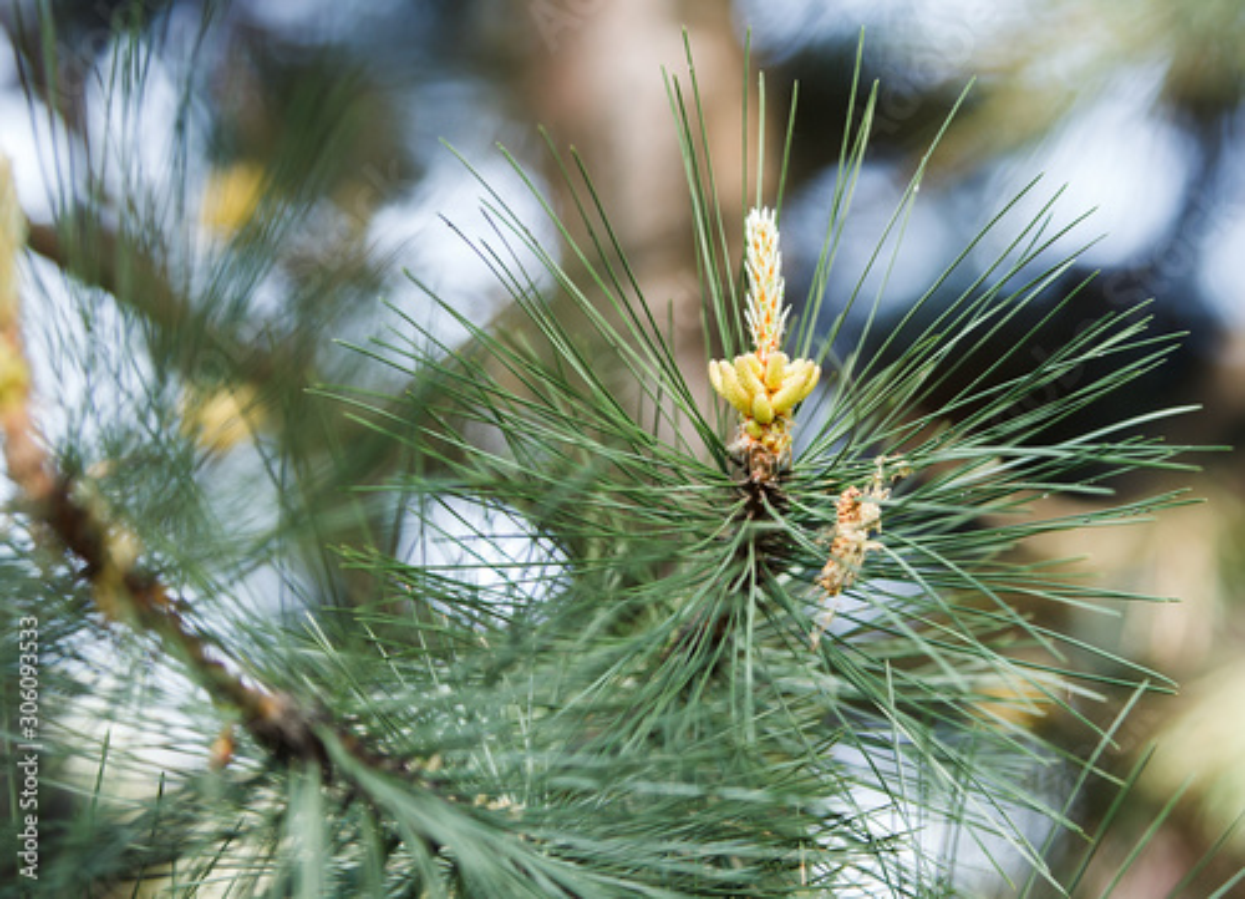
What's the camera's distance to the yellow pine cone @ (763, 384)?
41.7 cm
